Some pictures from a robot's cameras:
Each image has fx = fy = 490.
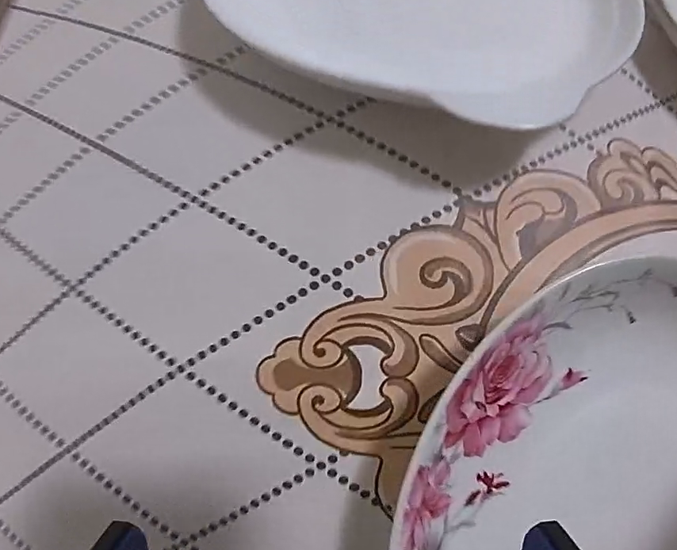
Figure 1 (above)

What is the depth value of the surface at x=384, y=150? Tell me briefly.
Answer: I'd say 18.4 cm.
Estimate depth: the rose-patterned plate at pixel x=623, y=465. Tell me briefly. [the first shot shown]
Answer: It's 15.4 cm away.
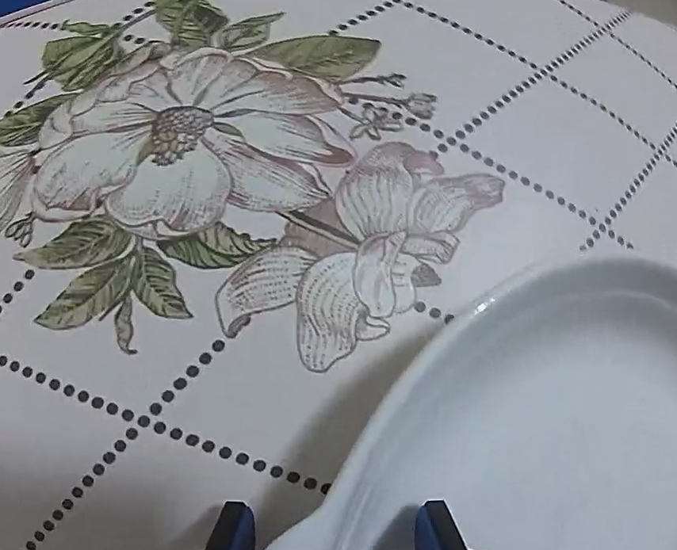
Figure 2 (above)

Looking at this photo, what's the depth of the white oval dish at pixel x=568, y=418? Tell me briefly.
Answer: Somewhere near 13.0 cm.
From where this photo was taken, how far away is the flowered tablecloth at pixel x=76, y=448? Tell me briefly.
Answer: It's roughly 11.2 cm from the lens.
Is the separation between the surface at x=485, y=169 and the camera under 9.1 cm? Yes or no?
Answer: no
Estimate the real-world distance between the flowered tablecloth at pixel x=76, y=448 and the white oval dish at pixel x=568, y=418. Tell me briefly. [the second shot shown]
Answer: Just about 14.3 cm.
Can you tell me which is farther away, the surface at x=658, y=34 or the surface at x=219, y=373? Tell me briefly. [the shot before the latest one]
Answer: the surface at x=658, y=34
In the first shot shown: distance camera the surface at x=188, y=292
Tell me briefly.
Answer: Roughly 17.2 cm.
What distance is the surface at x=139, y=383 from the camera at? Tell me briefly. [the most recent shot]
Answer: Looks like 12.0 cm.
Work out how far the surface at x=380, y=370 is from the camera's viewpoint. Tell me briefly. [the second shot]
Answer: Somewhere near 13.1 cm.
